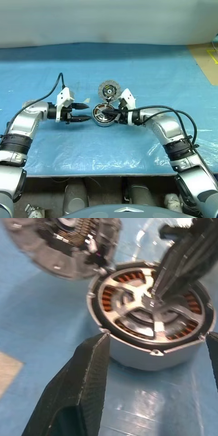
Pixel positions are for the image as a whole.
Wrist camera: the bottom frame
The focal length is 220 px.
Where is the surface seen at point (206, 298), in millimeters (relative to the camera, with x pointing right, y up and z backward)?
(74, 22, -152)

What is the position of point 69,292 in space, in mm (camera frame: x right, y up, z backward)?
(-34, 31, -195)

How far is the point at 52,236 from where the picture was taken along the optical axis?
0.14 meters

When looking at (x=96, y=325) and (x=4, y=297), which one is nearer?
(x=96, y=325)

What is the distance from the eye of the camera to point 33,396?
0.14m

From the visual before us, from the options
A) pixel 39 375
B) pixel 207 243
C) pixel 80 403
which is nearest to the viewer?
pixel 80 403

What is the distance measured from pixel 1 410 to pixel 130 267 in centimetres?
13.2

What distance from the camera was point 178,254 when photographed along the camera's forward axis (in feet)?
0.44

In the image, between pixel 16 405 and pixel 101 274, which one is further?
pixel 101 274

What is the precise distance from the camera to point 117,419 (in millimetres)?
132

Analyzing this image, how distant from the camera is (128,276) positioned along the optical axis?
16.6 centimetres

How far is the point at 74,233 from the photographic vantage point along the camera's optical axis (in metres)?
0.15

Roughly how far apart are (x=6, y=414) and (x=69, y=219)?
133mm

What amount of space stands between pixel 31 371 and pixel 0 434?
39 millimetres

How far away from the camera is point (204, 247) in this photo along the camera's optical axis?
0.13 m

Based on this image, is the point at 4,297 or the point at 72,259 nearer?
the point at 72,259

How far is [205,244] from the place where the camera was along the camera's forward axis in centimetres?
12.7

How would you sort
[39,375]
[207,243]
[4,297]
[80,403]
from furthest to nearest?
1. [4,297]
2. [39,375]
3. [207,243]
4. [80,403]

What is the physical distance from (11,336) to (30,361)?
0.03 m

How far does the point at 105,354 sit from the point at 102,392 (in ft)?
0.06

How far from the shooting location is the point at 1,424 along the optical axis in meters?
0.13

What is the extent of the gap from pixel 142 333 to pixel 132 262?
2.67 inches

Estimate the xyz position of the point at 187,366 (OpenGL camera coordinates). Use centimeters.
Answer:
(5.9, -2.9, -15.4)
